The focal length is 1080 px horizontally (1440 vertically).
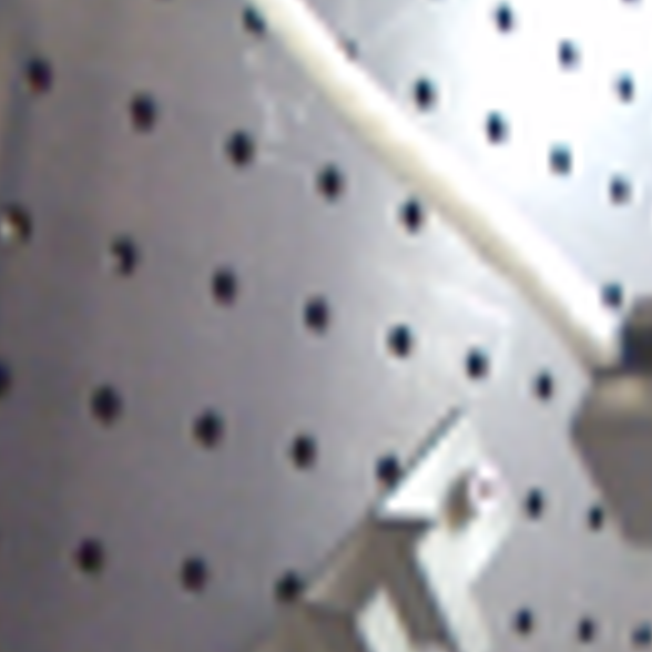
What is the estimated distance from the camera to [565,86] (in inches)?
12.06

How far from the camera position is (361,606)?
230 millimetres

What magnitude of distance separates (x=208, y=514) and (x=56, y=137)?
0.072 metres

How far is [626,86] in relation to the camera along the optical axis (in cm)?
32.5

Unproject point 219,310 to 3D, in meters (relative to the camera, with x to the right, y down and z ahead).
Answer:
(-0.024, -0.003, 0.245)

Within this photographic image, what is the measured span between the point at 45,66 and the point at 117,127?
0.019m

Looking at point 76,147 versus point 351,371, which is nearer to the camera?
point 76,147

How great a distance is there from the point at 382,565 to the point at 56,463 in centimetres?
7.9

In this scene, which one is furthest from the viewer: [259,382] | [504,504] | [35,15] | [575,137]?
[575,137]

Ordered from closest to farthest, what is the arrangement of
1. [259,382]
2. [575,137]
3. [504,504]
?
[259,382], [504,504], [575,137]

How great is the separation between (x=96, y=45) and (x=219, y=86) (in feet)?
0.101

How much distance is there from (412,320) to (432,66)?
52 mm

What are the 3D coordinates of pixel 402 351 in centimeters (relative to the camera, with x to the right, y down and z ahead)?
(2.0, 0.5, 27.8)

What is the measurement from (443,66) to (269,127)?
5.5 centimetres

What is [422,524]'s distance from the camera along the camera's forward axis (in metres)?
0.245

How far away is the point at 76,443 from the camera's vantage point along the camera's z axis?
226 millimetres

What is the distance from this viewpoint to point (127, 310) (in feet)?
0.765

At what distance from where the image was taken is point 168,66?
240mm

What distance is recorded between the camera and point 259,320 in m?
0.250

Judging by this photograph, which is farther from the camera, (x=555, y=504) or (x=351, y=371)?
(x=555, y=504)

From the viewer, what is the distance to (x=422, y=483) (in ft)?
0.878

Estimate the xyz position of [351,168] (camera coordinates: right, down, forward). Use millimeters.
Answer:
(6, -29, 266)

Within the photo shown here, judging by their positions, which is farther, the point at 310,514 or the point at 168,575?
the point at 310,514
